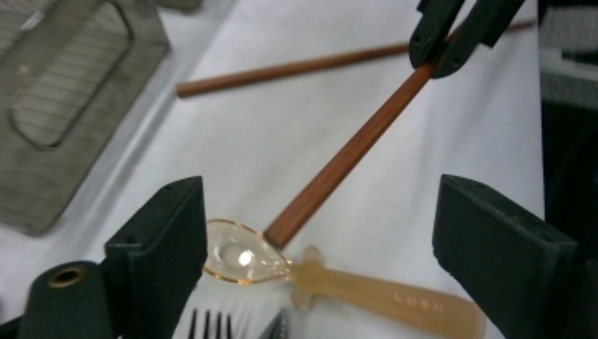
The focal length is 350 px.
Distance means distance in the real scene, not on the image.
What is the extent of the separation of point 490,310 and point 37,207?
0.19 metres

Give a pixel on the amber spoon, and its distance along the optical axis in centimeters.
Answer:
(339, 283), 15.4 centimeters

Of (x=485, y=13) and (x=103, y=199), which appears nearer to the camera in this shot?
(x=485, y=13)

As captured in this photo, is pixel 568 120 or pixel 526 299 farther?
pixel 568 120

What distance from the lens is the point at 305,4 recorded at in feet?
0.88

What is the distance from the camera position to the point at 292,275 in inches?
6.34

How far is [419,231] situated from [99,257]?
0.528 ft

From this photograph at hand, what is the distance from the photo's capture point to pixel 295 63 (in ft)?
0.77

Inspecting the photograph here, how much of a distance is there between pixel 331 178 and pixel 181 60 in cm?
16.6

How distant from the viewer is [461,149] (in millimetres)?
201

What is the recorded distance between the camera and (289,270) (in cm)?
16.4

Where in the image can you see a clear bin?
[41, 100]

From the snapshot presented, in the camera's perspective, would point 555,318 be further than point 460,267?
No

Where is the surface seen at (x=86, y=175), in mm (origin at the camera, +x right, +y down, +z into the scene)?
(-119, 3, 192)

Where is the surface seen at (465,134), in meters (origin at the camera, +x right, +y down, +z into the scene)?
(0.097, -0.020, 0.206)

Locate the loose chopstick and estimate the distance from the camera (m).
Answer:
(290,70), 0.233 m

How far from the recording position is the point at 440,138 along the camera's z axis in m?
0.20

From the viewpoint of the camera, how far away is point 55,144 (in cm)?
16.6

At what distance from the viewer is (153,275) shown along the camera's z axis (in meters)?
0.07

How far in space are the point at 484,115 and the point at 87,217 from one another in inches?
9.19
